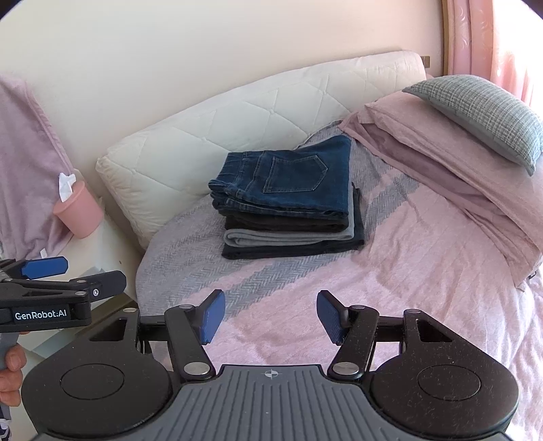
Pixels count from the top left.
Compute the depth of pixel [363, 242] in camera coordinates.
47.3 centimetres

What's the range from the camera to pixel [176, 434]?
3.3 centimetres

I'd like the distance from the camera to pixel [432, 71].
101.8 centimetres

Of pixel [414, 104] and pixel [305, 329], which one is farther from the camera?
pixel [414, 104]

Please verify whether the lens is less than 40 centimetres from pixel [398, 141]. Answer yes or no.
no

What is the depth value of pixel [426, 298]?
38.7 centimetres

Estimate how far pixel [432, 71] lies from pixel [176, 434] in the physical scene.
171.7 centimetres

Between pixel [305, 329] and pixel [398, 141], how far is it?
55.6 centimetres

